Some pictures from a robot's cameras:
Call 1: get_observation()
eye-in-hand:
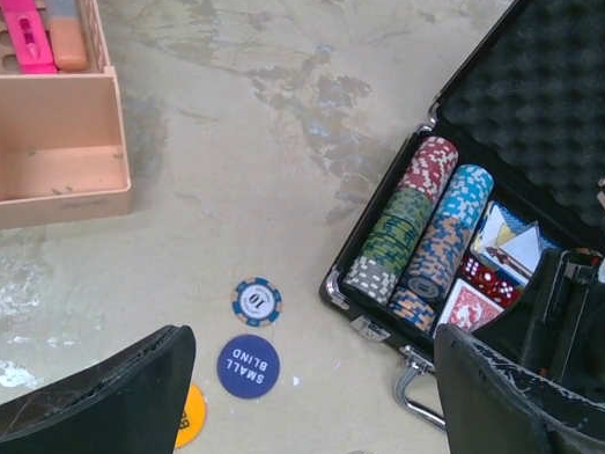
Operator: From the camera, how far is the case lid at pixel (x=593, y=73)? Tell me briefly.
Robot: Approximately 40.0 cm.
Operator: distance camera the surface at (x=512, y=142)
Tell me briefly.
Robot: 46.8 cm.
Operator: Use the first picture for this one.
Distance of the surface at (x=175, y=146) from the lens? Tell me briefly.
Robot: I'd say 43.3 cm.
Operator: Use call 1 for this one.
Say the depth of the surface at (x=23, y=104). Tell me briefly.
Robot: The depth is 34.1 cm.
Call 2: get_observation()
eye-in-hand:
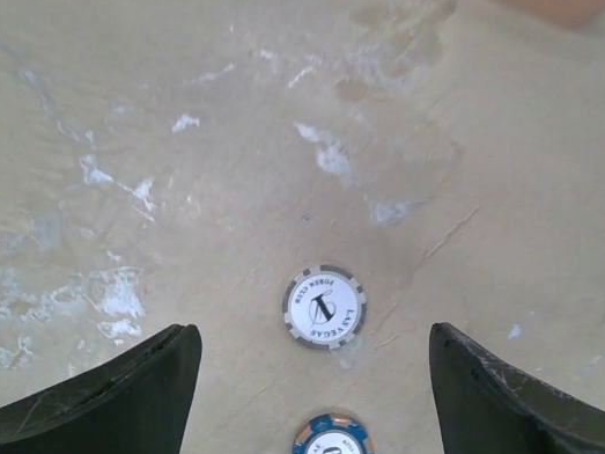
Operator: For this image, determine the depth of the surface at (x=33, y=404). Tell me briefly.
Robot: 8.7 cm.
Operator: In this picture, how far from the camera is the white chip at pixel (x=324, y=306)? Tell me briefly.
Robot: Close to 23.3 cm.
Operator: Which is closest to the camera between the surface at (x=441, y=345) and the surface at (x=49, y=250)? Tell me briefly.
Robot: the surface at (x=441, y=345)
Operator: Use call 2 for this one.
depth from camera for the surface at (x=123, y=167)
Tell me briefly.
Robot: 24.3 cm from the camera.
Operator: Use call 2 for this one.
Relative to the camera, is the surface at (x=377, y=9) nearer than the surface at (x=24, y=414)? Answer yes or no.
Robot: no
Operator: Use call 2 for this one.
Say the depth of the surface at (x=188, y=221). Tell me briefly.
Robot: It's roughly 24.2 cm from the lens.
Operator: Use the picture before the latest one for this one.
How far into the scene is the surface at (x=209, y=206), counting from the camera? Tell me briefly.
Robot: 42.0 cm from the camera.
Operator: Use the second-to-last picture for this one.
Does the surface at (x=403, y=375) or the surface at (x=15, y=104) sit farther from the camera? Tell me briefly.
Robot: The surface at (x=403, y=375) sits farther back.
